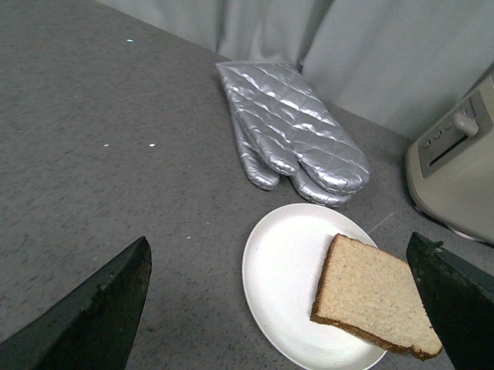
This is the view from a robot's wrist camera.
[request] Would the toaster have to move rightward in the picture to reach its centre?
(A) no
(B) yes
[reply] (A) no
[request] If the robot shifts sideways to the camera's right, does it go away from or toward the toaster?
(A) toward
(B) away from
[reply] (A) toward
